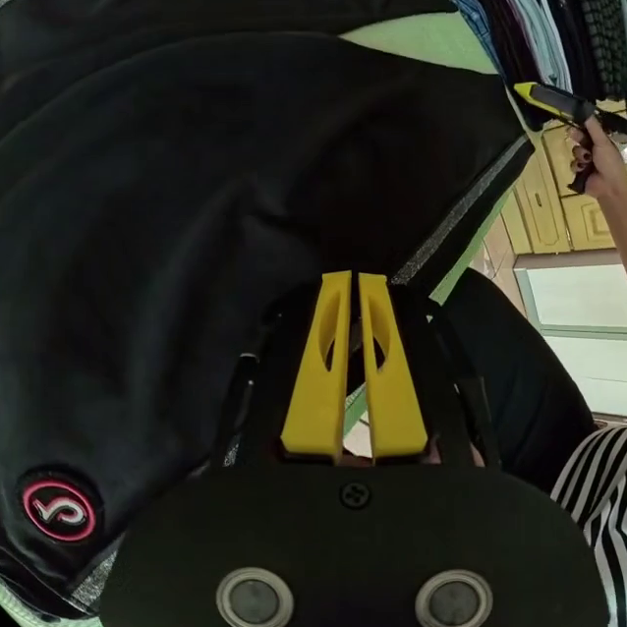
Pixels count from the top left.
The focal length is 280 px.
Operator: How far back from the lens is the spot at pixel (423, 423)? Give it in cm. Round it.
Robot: 7 cm
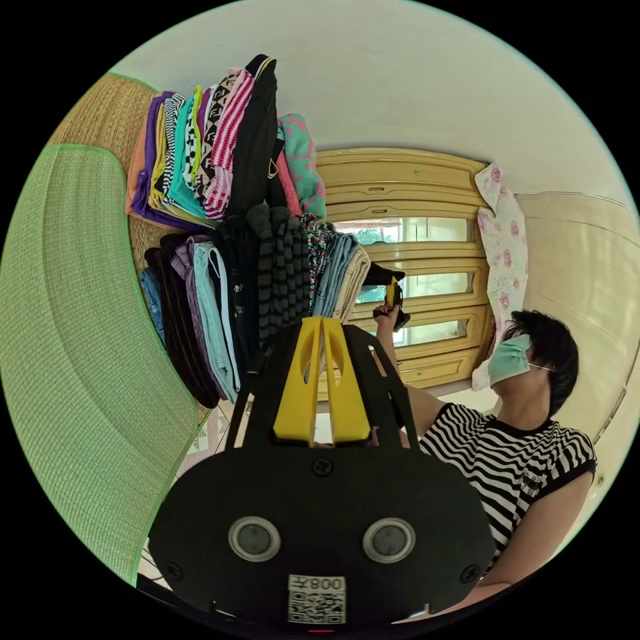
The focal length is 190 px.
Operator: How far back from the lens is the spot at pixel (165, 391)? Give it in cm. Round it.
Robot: 23 cm
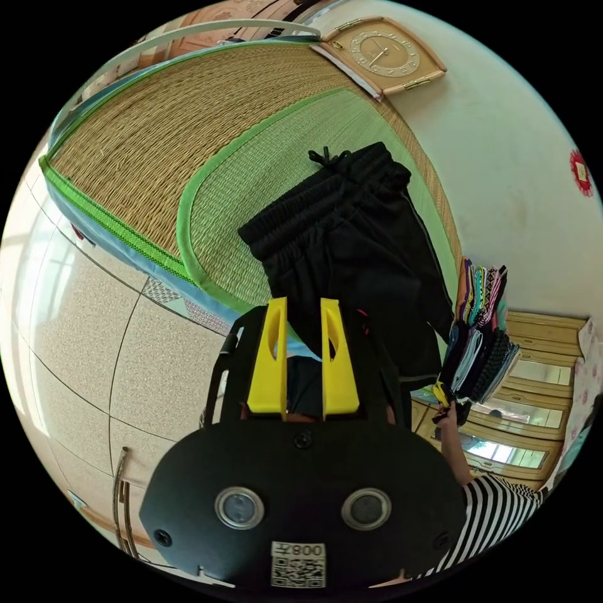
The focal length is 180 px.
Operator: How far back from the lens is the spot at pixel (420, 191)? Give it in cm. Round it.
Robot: 47 cm
